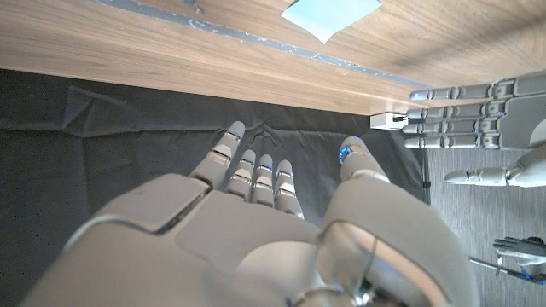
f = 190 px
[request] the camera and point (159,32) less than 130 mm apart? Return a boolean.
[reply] False
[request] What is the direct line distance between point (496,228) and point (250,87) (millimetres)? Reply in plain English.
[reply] I get 2409 mm.
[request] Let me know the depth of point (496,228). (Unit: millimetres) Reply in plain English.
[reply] 1643 mm from the camera.
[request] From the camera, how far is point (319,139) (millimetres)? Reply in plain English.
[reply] The depth is 626 mm.
